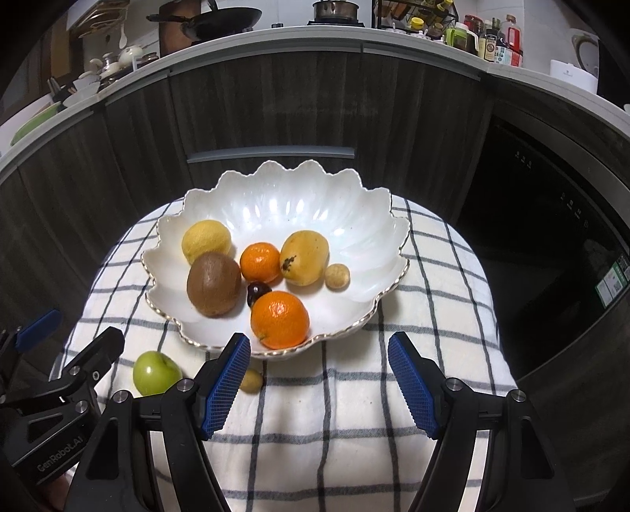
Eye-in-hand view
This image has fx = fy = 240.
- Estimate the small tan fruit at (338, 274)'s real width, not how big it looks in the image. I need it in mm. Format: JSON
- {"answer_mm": 26}
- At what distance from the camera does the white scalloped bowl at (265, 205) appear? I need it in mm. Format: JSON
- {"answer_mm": 341}
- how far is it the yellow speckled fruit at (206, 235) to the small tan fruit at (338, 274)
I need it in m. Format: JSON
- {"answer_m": 0.15}
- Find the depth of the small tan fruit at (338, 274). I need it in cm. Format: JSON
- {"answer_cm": 24}
